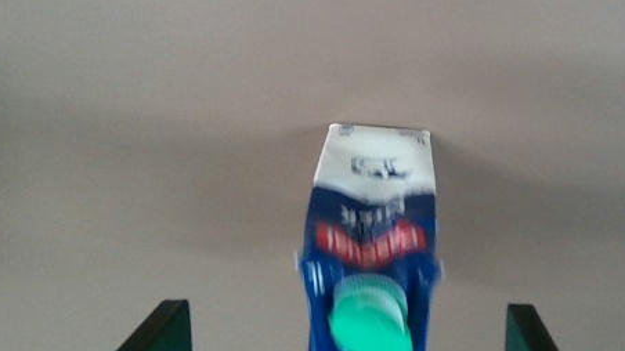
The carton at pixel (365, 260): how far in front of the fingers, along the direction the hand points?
6.7 cm

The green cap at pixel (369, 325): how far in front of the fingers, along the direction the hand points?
4.6 cm

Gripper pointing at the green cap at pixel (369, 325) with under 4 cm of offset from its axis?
yes

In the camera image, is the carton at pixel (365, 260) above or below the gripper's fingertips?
above

